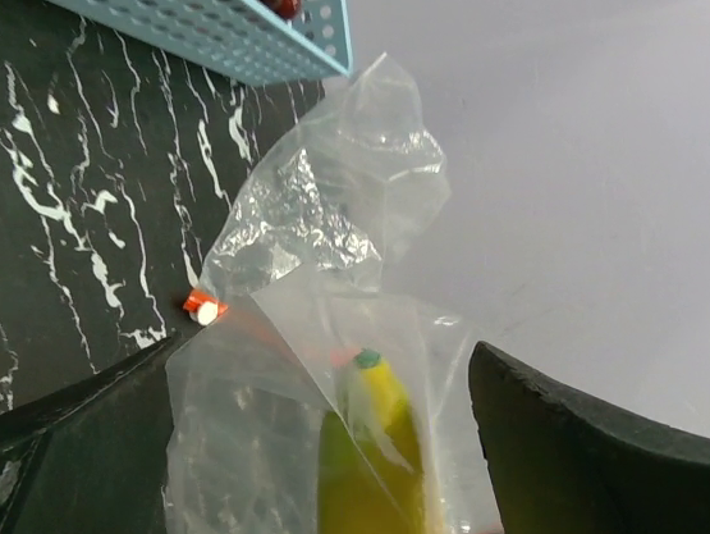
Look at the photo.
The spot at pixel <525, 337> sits 679 millimeters from the camera.
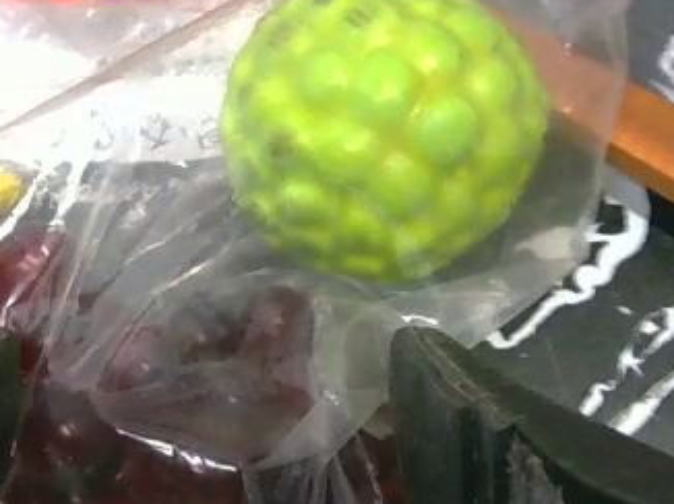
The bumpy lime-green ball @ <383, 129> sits 168 millimeters from the camera.
